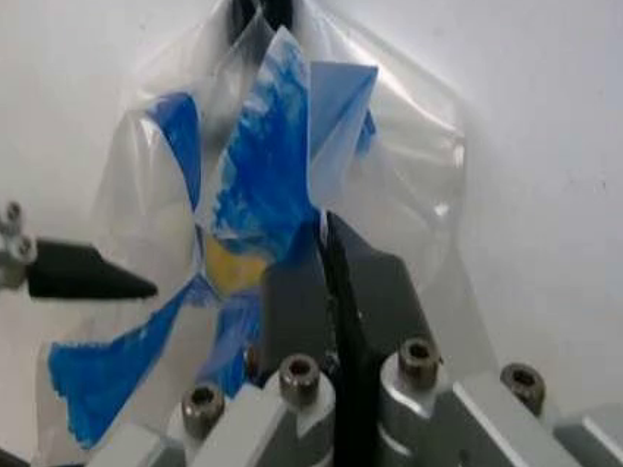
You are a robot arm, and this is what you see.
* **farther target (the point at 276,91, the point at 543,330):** the point at 543,330
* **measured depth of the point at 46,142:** 0.495 m
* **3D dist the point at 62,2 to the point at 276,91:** 0.388 m
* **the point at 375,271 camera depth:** 0.110 m
